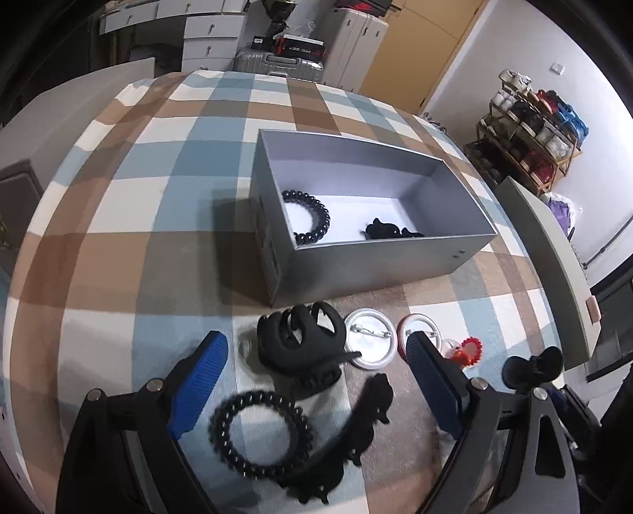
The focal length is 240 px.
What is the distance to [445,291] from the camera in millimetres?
199

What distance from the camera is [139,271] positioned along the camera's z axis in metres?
0.129

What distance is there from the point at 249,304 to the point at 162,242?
0.078m

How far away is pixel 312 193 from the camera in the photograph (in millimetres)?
201

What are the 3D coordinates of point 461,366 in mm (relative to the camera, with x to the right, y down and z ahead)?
(105, 70, 145)

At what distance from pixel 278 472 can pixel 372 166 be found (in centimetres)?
22.7

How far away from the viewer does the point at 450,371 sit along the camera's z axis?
0.075 meters

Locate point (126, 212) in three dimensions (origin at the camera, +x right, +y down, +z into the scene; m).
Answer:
(-0.150, -0.045, 0.144)

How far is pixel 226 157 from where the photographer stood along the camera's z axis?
20.4 cm

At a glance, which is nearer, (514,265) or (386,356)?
(386,356)

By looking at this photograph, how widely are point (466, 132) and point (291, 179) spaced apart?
215.3 centimetres

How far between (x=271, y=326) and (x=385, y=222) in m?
0.153

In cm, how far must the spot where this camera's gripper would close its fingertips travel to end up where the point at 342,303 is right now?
3.8

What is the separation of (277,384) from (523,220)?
530 mm

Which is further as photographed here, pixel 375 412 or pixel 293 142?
pixel 293 142

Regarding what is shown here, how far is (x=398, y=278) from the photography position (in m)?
0.169

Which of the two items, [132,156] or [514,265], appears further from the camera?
[514,265]

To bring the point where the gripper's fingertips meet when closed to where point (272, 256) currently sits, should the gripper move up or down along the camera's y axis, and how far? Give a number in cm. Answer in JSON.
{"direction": "up", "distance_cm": 4.2}

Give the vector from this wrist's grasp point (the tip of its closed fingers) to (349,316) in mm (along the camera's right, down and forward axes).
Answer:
(21, -5, 25)

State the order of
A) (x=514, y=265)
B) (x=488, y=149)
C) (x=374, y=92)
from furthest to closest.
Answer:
(x=374, y=92) > (x=488, y=149) > (x=514, y=265)

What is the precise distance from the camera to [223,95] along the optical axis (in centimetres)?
28.0

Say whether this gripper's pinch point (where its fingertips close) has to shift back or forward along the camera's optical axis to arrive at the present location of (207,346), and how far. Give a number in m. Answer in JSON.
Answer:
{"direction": "back", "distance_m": 0.038}

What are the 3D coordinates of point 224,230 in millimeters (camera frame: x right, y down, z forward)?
(-66, -28, 164)

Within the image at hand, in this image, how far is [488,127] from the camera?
1066mm

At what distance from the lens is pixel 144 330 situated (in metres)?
0.113

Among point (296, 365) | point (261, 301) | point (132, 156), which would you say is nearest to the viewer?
point (296, 365)

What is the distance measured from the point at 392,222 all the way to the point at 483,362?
16.0 centimetres
